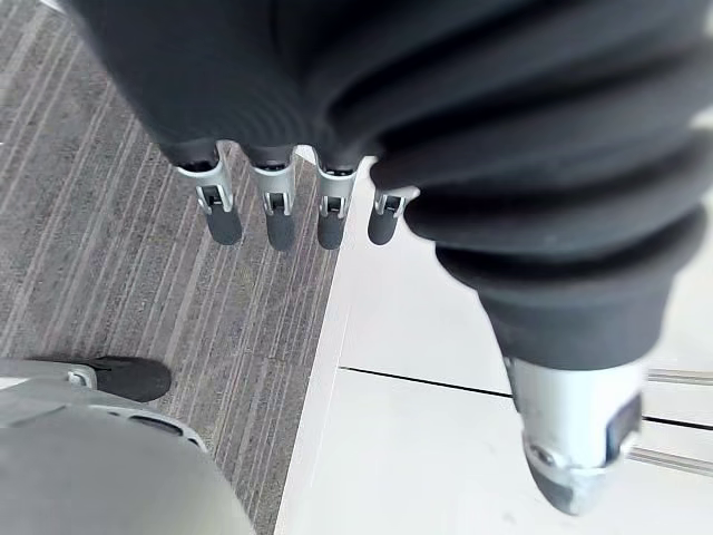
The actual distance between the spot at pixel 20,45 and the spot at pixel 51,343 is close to 41.6 centimeters.
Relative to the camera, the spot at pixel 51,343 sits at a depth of 45.6 centimeters.
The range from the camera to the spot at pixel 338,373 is 65.4 centimeters.
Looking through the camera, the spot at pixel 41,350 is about 45.0 centimeters away.
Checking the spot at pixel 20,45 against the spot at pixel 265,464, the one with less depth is the spot at pixel 20,45.
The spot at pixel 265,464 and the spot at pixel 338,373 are 21.0 centimeters apart.
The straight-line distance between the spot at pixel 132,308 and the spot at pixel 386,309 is 40.2 centimeters.
